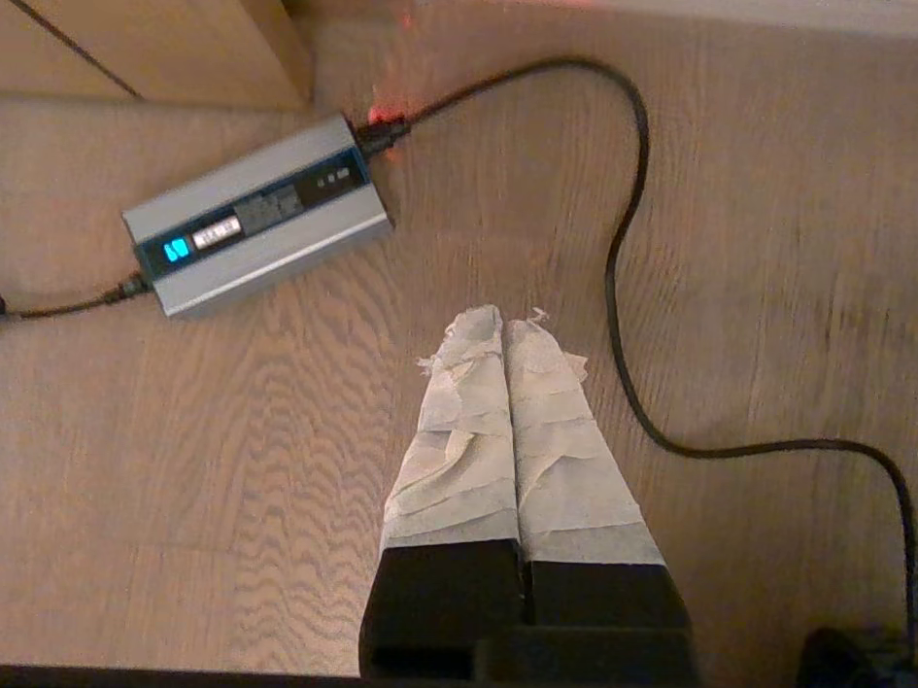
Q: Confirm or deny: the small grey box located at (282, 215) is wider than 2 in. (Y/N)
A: Y
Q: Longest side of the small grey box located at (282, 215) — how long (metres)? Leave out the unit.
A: 0.209
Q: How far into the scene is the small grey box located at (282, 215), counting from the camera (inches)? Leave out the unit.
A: 21.2
